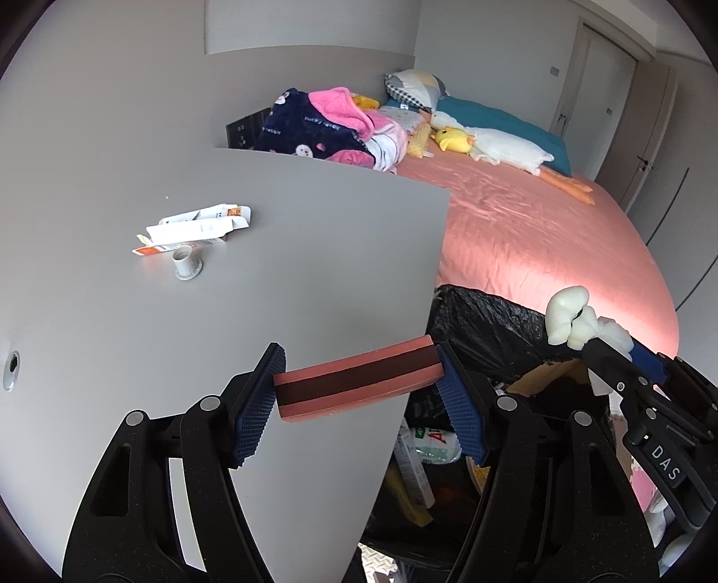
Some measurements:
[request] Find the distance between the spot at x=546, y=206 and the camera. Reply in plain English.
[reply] The spot at x=546, y=206 sits about 1.052 meters away.
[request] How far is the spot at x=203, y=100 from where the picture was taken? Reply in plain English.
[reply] About 0.398 meters.
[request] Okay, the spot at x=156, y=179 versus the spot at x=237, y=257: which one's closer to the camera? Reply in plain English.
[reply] That would be the spot at x=237, y=257.
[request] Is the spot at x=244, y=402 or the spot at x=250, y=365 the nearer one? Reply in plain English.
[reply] Looks like the spot at x=244, y=402.
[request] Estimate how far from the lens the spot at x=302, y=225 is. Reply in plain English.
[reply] I'd say 0.324 meters.
